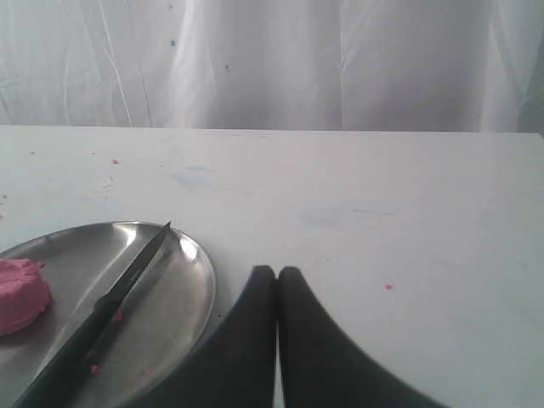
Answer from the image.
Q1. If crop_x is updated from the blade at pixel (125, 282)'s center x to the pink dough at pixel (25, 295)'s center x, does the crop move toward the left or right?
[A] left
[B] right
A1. A

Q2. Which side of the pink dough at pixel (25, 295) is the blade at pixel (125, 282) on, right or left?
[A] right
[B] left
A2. A

